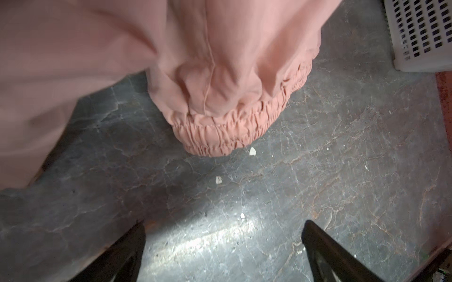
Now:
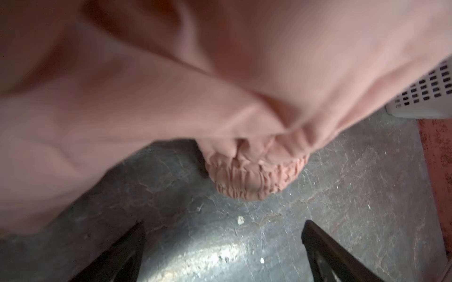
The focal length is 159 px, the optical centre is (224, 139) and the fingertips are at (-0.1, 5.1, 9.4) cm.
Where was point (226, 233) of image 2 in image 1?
[204, 191]
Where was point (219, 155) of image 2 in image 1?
[176, 113]
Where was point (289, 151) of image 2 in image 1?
[223, 95]
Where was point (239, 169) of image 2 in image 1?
[195, 124]
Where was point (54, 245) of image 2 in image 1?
[45, 199]
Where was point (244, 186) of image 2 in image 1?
[205, 142]
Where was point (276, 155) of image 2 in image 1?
[214, 102]
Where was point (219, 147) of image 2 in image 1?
[171, 104]
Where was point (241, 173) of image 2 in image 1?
[199, 129]
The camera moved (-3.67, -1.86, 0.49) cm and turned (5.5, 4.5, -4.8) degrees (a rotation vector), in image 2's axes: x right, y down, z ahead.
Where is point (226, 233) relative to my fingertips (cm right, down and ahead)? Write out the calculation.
Same point in image 1: (204, 191)
Lens distortion: small
Without the rotation = (204, 191) rotated by (-5.5, -4.5, 4.8) degrees = (185, 207)
Disparity in x = 185 - 226 = -41 px
Pixels from centre = 185 - 224 = -39 px
Depth = (focal length * move right - pixels from centre * move ahead) / disparity = (159 * (-3.67) - (-39) * 0.49) / (-41) = (-583.53 - (-19.11)) / (-41) = -564.42 / (-41) = 13.8 cm
Right of the camera ≈ 0.2 cm
Down from the camera ≈ 7.6 cm
From the fingertips = (right, down, depth) - fingertips = (0.2, 7.6, 13.8) - (-0.1, 5.1, 9.4) = (0.3, 2.5, 4.4) cm
Between the fingers? no
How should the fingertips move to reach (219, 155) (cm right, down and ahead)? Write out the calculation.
Same point in image 1: (176, 113)
Lens distortion: small
Without the rotation = (176, 113) rotated by (-5.5, -4.5, 4.8) degrees = (164, 123)
Disparity in x = 164 - 219 = -55 px
Pixels from centre = 164 - 224 = -60 px
Depth = (focal length * move right - pixels from centre * move ahead) / disparity = (159 * (-3.67) - (-60) * 0.49) / (-55) = (-583.53 - (-29.4)) / (-55) = -554.13 / (-55) = 10.1 cm
Right of the camera = (x - centre x) * depth / focal length = (219 - 224) * 10.1 / 159 = -0.3 cm
Down from the camera = (y - centre y) * depth / focal length = (155 - 139) * 10.1 / 159 = 1.0 cm
From the fingertips = (right, down, depth) - fingertips = (-0.3, 1.0, 10.1) - (-0.1, 5.1, 9.4) = (-0.2, -4.1, 0.7) cm
Between the fingers? no
